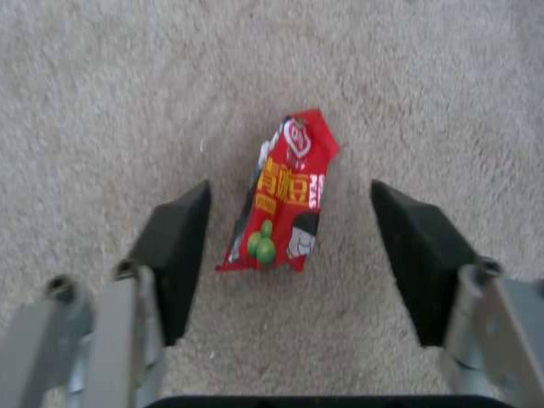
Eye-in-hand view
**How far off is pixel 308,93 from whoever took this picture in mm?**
163 mm.

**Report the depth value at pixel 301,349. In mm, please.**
152 mm.

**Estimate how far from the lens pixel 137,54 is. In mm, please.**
142 mm.

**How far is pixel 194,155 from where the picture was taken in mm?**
146 mm.

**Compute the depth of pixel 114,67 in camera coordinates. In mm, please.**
139 mm.

